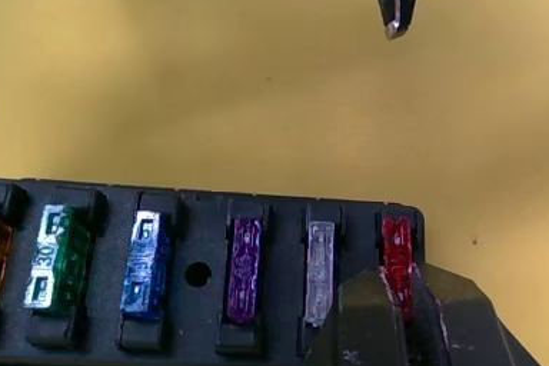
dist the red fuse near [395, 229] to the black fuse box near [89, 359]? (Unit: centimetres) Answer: 6.3 centimetres
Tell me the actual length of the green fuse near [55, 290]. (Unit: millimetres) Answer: 20 millimetres
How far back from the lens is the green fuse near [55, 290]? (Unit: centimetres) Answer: 9.9 centimetres
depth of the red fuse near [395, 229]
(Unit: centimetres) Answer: 11.2 centimetres
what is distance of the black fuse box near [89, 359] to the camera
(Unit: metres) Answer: 0.103 metres
